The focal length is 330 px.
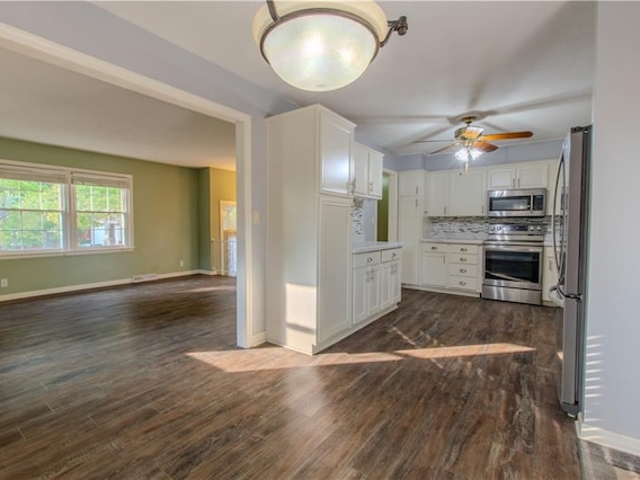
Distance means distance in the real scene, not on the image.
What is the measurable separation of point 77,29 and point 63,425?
2316 mm

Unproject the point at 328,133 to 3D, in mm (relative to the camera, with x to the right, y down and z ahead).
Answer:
(73, -957, 2942)

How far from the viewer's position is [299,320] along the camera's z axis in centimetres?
302

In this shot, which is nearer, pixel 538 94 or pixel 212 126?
pixel 538 94

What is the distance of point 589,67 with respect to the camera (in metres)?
2.73

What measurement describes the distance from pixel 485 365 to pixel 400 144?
3602 mm

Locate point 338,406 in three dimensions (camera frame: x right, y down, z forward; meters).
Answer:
(0.12, 1.08, 2.14)

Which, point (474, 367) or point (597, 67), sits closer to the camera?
point (597, 67)

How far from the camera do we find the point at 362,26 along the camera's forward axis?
1.10 meters

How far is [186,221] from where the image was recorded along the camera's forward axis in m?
7.42

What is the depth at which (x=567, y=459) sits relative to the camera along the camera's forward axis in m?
1.68

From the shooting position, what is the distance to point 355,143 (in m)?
3.80

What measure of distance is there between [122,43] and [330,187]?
184 centimetres

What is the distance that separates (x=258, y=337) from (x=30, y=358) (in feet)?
6.40

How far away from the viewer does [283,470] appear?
62.0 inches

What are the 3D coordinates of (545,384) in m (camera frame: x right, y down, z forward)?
(1.66, 1.06, 2.45)

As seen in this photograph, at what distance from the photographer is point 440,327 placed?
3.76 m

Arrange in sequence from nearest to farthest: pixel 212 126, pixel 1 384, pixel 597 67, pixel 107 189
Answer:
pixel 597 67 → pixel 1 384 → pixel 212 126 → pixel 107 189

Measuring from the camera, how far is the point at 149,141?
5.01m

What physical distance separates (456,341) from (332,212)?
5.89ft

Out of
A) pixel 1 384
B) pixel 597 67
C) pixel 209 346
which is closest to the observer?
pixel 597 67

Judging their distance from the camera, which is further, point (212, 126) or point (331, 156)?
point (212, 126)

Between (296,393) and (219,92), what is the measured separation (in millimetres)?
2441
